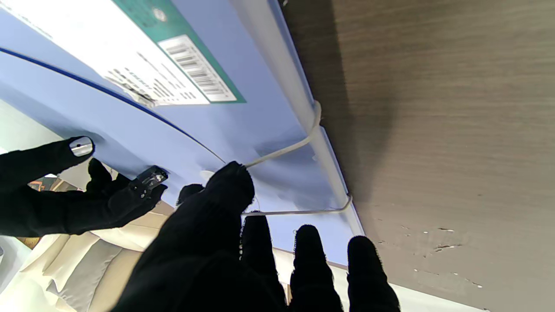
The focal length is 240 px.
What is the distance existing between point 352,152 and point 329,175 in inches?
0.86

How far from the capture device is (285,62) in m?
0.086

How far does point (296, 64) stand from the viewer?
0.091 meters

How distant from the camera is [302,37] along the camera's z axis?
0.089 m

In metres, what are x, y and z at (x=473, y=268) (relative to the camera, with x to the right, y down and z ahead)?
(0.199, 0.105, 0.227)

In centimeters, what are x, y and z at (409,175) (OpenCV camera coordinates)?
(8.3, 0.9, 14.0)

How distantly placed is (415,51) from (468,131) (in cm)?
4.7

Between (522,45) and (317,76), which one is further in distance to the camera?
(317,76)

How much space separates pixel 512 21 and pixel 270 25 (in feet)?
0.224

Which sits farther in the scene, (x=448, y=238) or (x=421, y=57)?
(x=448, y=238)

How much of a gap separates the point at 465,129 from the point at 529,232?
4.36 inches

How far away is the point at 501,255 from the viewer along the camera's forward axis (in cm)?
18.6

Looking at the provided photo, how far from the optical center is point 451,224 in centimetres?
17.2

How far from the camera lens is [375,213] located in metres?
0.198

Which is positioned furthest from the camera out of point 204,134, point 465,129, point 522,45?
point 204,134

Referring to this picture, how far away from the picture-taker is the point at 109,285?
688 millimetres

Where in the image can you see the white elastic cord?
[286, 149]

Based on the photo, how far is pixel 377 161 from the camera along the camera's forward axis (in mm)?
139
